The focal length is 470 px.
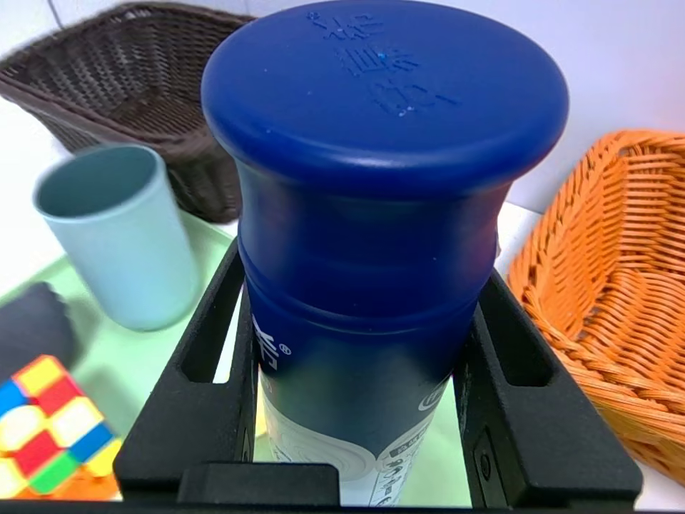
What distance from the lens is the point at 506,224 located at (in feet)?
1.260

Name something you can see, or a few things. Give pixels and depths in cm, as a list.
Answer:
- orange-tan basket (653, 285): 31.1 cm
- blue-grey cup (122, 235): 23.9 cm

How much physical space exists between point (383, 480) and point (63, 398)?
0.169 metres

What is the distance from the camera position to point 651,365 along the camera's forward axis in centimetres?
27.1

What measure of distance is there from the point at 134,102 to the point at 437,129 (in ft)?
1.814

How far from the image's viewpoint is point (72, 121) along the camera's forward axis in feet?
1.071

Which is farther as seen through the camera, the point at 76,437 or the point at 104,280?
the point at 104,280

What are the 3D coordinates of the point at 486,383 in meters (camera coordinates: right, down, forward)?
(0.025, 0.022, 0.084)

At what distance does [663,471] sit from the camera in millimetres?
242

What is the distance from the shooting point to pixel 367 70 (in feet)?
0.218

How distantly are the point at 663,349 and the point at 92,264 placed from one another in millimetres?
328

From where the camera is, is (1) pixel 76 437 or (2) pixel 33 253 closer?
(1) pixel 76 437

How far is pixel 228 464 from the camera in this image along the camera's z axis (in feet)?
0.210

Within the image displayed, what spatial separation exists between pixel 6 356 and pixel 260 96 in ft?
0.877

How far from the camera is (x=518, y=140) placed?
58 mm

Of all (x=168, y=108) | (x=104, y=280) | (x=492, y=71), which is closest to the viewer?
(x=492, y=71)

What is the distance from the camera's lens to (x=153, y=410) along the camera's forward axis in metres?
0.073

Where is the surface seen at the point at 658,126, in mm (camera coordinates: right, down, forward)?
(194, -80, 300)
